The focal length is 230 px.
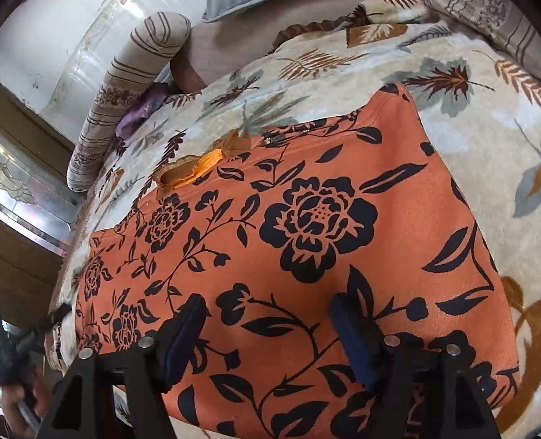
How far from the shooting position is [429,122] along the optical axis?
0.157 metres

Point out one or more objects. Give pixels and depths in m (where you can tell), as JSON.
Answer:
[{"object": "cream leaf-print blanket", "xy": [501, 142]}, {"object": "striped bolster", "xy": [133, 80], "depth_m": 0.417}, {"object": "purple cloth", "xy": [138, 112], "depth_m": 0.522}, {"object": "striped pillow", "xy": [501, 10]}]

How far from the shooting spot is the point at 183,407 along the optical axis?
0.098 meters

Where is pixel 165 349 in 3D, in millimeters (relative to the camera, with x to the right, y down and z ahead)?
(-40, 49, 68)

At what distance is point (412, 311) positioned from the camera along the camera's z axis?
0.082 m

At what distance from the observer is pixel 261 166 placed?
7.50 inches

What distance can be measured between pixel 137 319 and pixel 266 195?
157 mm

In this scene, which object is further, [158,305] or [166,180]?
[166,180]

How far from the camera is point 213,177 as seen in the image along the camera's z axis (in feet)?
0.699

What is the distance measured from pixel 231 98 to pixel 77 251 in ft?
1.902

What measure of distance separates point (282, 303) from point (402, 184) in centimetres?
10.0

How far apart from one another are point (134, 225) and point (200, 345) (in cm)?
21.8

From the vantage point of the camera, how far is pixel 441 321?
7.1cm

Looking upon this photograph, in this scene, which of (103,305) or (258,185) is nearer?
(258,185)

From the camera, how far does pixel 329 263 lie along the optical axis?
0.118m

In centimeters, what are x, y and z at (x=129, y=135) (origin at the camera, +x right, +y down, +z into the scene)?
(-43.9, -27.4, 57.9)

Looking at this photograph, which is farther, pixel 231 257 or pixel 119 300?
pixel 119 300

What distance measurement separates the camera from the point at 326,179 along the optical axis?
0.498 feet
